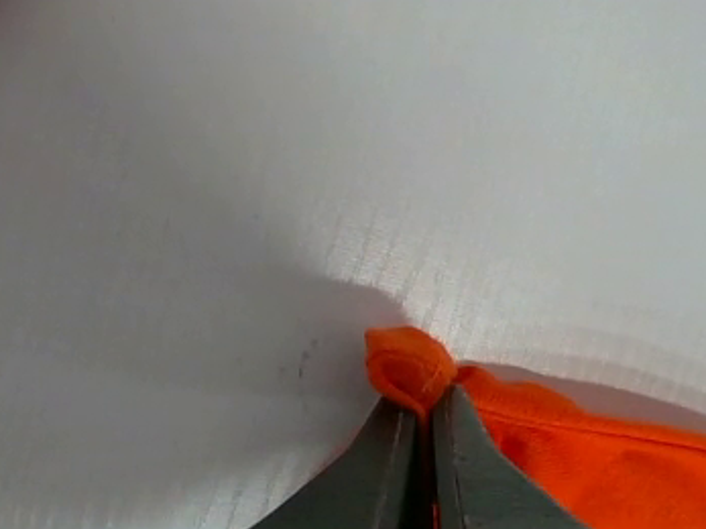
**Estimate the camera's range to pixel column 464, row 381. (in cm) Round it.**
15

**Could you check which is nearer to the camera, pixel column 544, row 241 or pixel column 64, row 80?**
pixel column 64, row 80

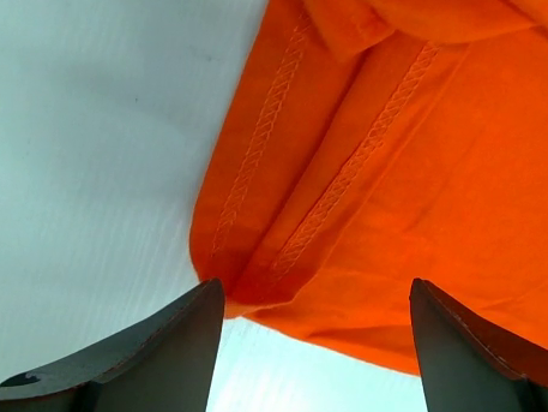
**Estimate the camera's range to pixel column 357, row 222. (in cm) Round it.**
19

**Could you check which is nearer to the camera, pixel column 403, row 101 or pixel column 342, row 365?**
pixel column 403, row 101

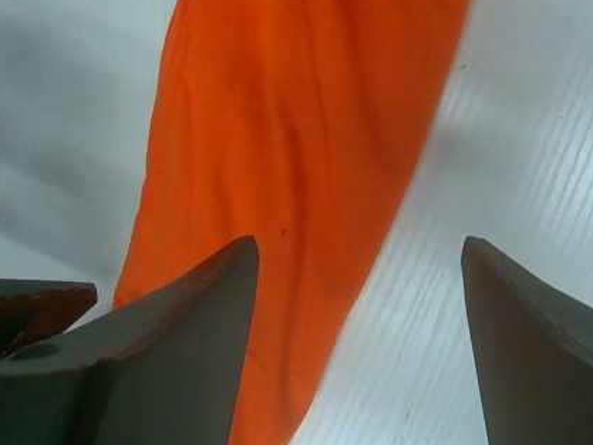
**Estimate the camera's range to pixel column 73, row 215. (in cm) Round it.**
33

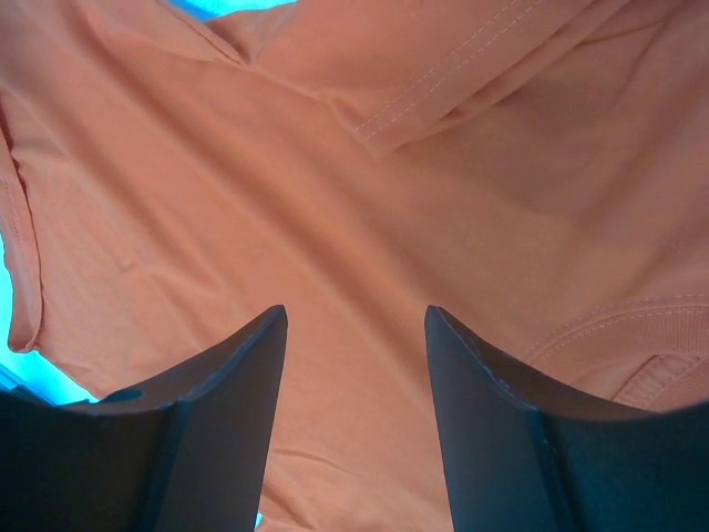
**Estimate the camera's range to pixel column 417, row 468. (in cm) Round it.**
27

